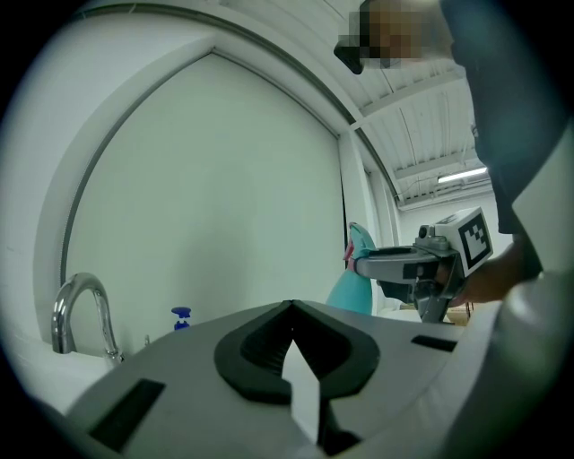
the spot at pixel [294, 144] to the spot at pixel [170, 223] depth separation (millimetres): 493
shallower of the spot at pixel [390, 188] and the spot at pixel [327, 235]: spot at pixel [327, 235]
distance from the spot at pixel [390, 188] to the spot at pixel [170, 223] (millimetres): 3596
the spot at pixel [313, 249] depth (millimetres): 801
